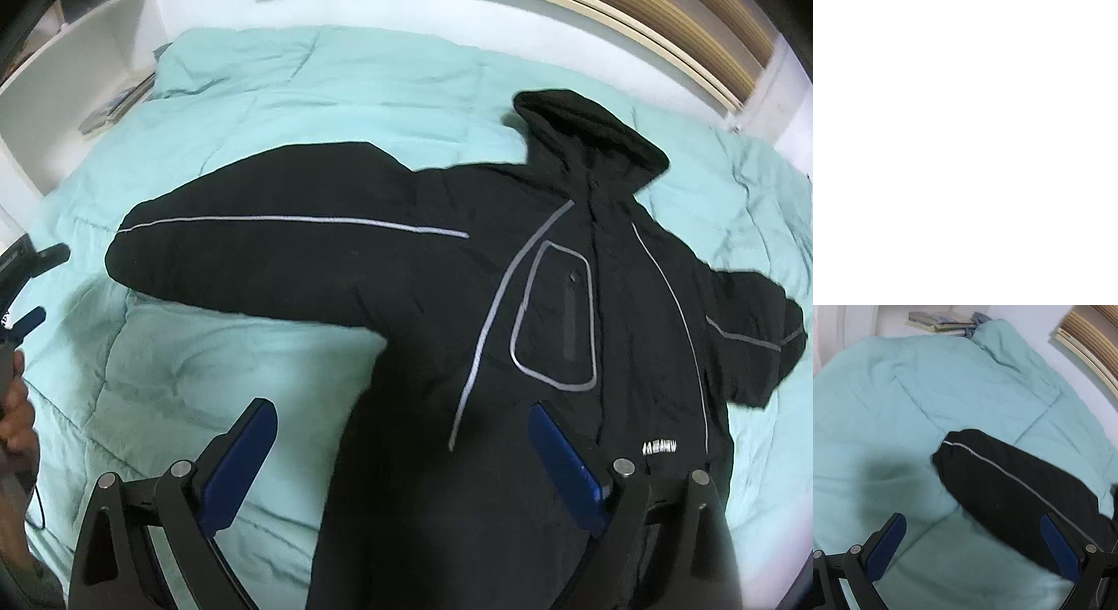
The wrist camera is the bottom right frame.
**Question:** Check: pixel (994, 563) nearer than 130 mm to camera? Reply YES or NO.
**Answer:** NO

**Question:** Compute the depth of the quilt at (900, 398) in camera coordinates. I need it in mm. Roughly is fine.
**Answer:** About 270 mm

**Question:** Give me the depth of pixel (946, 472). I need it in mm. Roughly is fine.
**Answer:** About 223 mm

